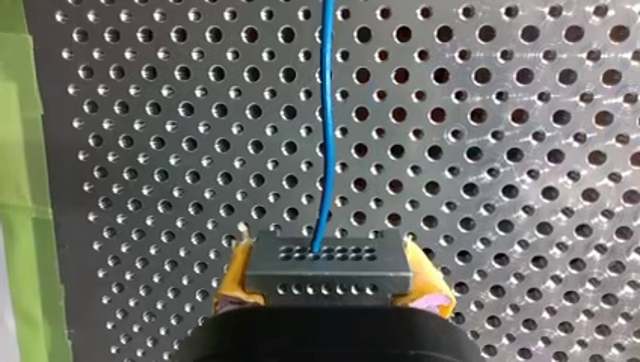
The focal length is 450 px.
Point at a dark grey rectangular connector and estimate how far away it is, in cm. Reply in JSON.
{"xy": [358, 273], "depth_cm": 10.9}
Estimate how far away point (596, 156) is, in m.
0.236
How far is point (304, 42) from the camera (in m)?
0.240
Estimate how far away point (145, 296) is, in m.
0.306
